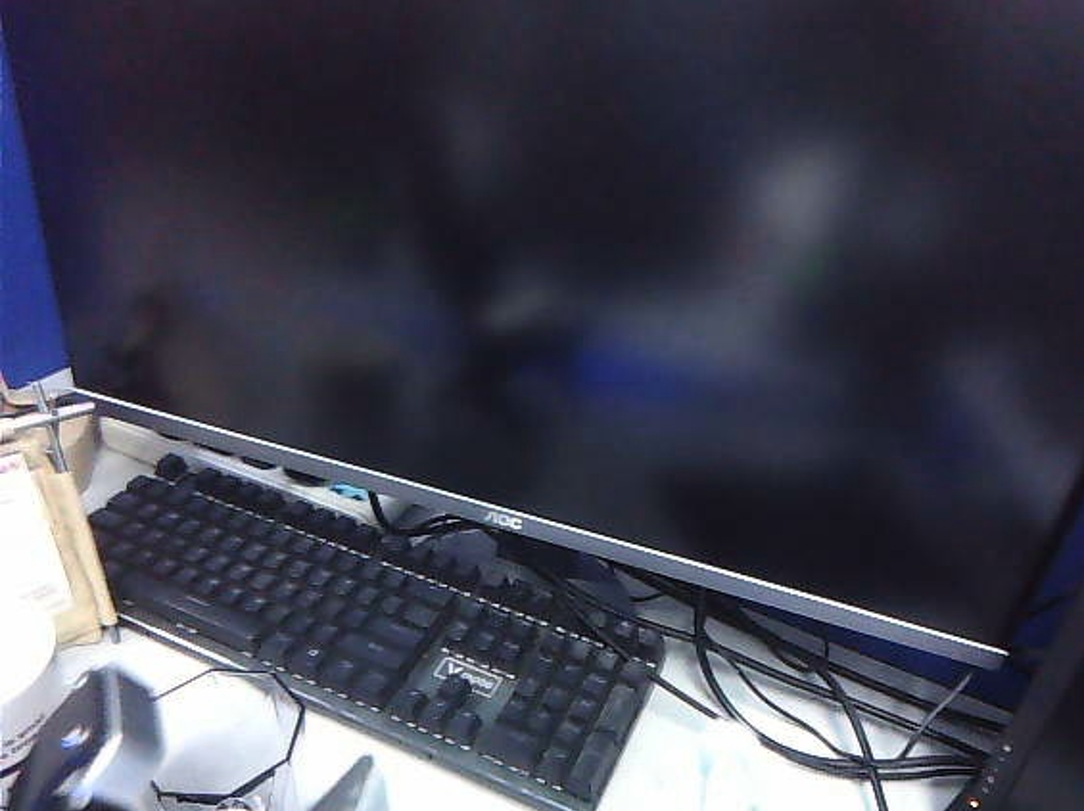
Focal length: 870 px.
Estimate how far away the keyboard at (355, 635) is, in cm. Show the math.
True span ≈ 13.6 cm
Endpoints: (322, 709), (399, 538)
Span in the image = √((399 - 322)² + (709 - 538)²) = 188 px
Distance from the camera = focal length · true span / span in the image = 870 · 13.6 / 188 = 62.9 cm
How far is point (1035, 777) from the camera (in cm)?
48.7
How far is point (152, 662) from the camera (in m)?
0.590
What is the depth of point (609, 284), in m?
0.461
